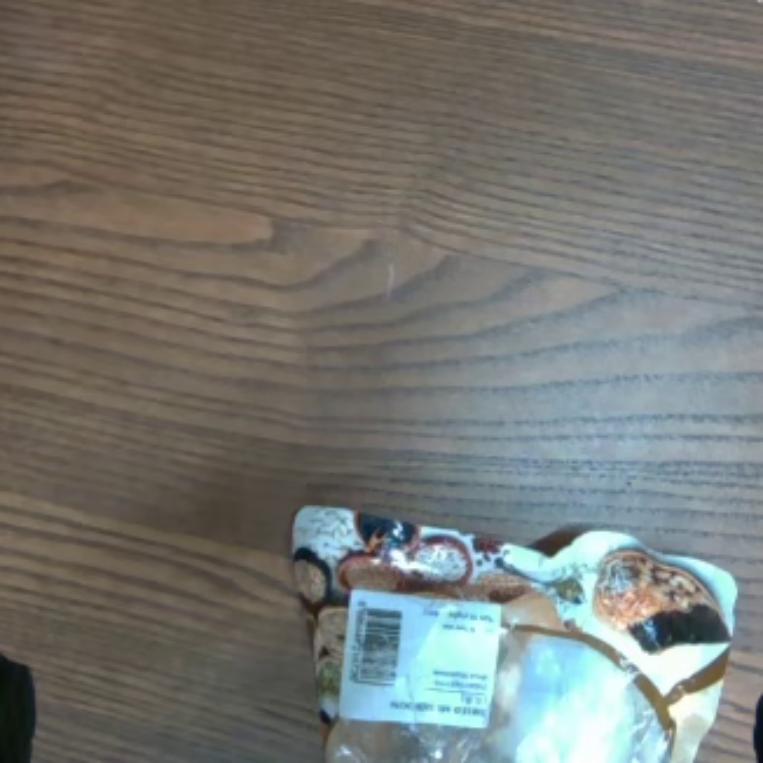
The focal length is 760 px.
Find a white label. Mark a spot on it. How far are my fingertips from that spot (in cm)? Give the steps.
Where the fingertips would meet: at (378, 692), depth ≈ 9.5 cm
White label: at (420, 642), depth ≈ 24.0 cm
Forward = object depth - fingertip depth = 24.0 - 9.5 = 14.5 cm
Right of the fingertips ≈ 1.2 cm
Down from the fingertips ≈ 3.5 cm
Straight-line distance = √(forward² + right² + down²) = √(14.5² + 1.2² + 3.5²) = 15.0 cm
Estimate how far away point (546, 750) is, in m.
0.254
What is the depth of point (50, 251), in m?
0.288
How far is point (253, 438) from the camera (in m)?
0.280
